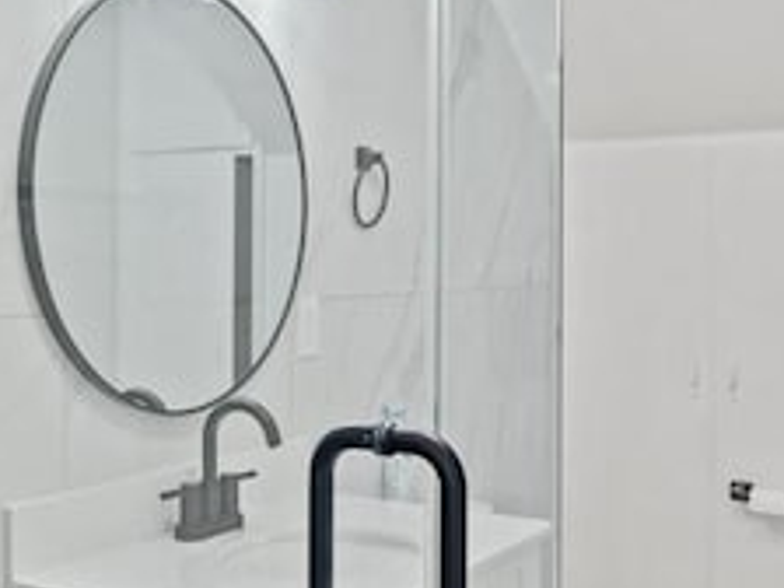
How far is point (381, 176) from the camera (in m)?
1.211
